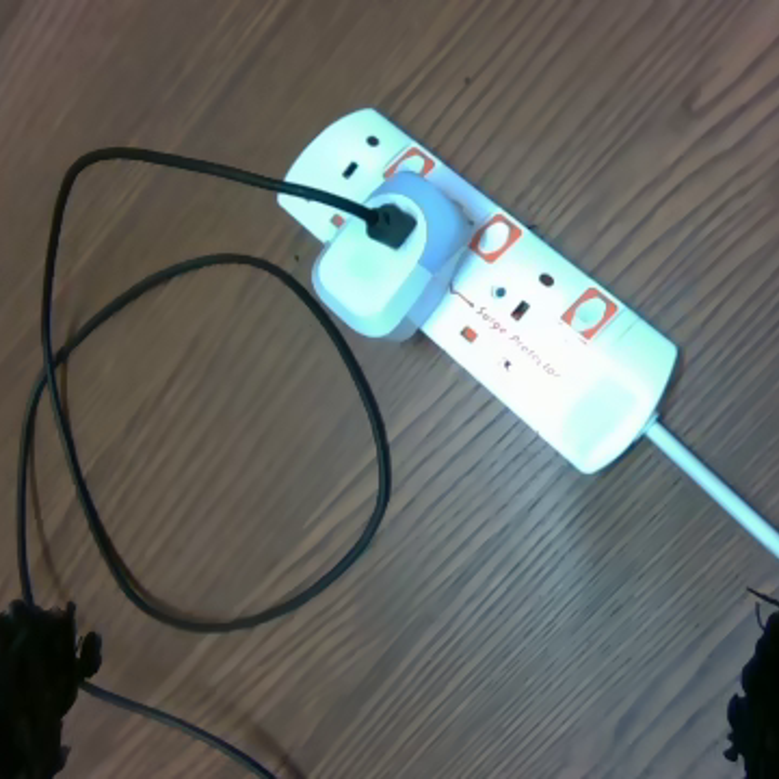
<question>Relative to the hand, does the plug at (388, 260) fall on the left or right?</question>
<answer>left</answer>
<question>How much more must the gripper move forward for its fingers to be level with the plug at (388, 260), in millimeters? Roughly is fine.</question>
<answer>213 millimetres</answer>
